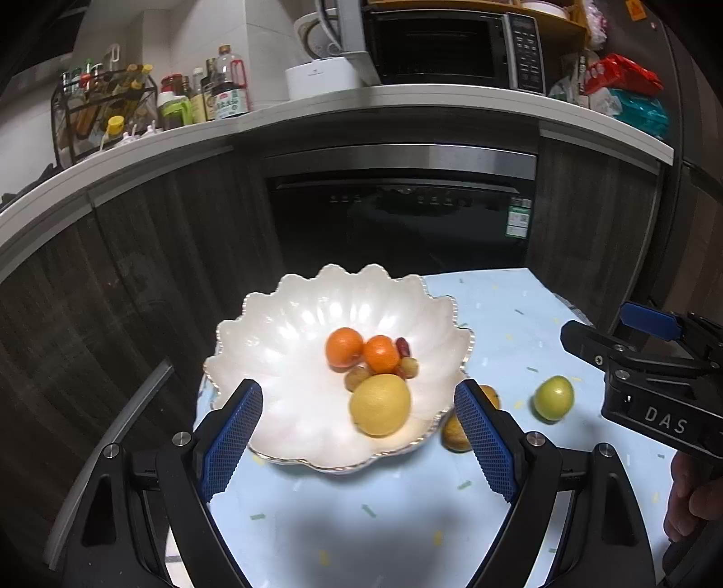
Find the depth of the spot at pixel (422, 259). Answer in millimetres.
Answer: The spot at pixel (422, 259) sits 595 mm from the camera.
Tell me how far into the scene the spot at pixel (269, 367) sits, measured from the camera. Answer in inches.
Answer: The distance between the lens and the spot at pixel (269, 367) is 12.8 in.
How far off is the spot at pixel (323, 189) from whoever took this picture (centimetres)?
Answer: The z-distance from the camera to the spot at pixel (323, 189) is 55.9 cm.
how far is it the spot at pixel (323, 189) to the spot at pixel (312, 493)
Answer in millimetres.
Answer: The real-world distance between the spot at pixel (323, 189) and the spot at pixel (312, 493) is approximately 551 mm.
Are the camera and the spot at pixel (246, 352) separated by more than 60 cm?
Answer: no
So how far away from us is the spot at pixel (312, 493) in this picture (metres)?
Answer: From the viewpoint of this photo, the spot at pixel (312, 493) is 0.212 m away.
